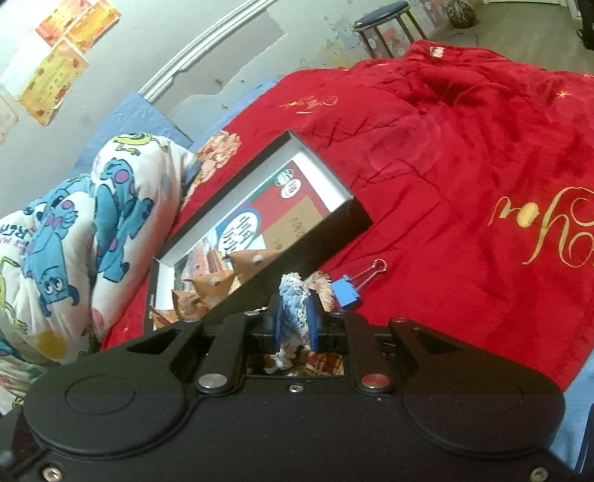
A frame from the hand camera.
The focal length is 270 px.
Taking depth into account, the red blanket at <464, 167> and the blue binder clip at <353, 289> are 5.7 in apart.
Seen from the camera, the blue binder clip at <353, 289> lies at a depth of 7.9 in.
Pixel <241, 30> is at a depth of 41.8 in.
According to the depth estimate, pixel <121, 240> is 19.8 in from the camera.
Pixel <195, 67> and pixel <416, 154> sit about 48.5 in from each other.
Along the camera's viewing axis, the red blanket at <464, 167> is 8.1 in out.
